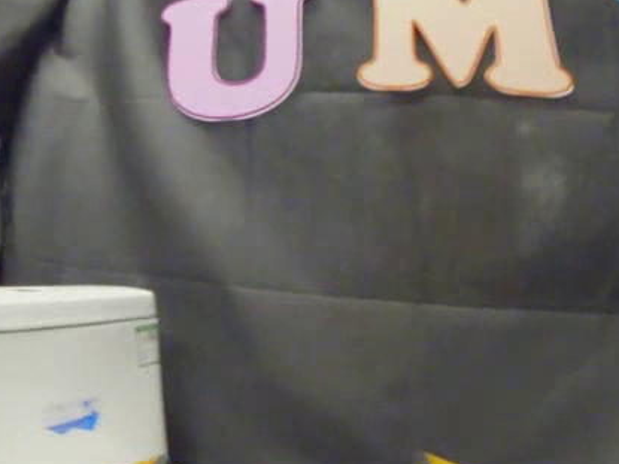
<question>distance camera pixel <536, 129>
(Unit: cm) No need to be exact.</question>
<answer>72 centimetres</answer>
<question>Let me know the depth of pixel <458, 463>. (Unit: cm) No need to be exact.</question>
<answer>71 centimetres</answer>
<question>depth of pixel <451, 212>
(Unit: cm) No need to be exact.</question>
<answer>76 centimetres</answer>
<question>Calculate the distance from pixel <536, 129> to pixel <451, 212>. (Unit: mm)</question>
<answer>218 millimetres</answer>
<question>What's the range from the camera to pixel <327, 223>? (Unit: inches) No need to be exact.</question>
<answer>32 inches</answer>
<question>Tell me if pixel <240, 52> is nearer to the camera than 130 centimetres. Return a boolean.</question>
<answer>true</answer>
